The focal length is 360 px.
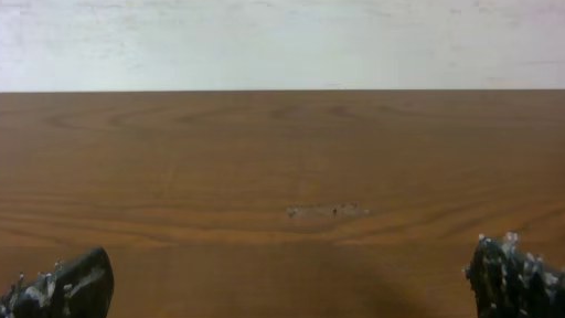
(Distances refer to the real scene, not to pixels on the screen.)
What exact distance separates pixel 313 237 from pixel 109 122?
0.360 m

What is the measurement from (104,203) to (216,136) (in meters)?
0.168

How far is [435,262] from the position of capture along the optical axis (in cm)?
30.6

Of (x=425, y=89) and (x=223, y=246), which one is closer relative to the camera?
(x=223, y=246)

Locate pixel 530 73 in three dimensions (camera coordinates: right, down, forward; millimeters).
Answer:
(423, -146, 604)

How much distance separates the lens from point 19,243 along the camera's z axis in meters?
0.322

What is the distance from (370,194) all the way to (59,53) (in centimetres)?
53.8

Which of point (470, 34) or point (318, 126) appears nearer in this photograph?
point (318, 126)

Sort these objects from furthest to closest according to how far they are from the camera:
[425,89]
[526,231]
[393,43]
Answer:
1. [425,89]
2. [393,43]
3. [526,231]

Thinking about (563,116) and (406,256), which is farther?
(563,116)

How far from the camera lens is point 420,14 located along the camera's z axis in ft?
1.807

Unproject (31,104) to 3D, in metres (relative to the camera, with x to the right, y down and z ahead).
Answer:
(-0.403, -0.088, 0.567)

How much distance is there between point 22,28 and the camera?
551mm

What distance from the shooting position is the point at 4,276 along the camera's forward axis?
29.3 cm

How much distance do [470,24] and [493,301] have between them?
23.16 inches

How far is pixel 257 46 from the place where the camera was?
57.2 cm

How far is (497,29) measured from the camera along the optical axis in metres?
0.564

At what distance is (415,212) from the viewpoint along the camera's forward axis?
1.174 feet

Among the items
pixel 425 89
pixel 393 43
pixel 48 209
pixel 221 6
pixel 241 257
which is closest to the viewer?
pixel 241 257

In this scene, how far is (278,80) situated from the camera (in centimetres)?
60.3

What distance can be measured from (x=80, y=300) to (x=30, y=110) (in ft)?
1.938

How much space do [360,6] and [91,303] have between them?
555 mm

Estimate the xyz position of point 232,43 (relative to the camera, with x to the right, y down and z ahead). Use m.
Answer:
(-0.081, -0.185, 0.570)
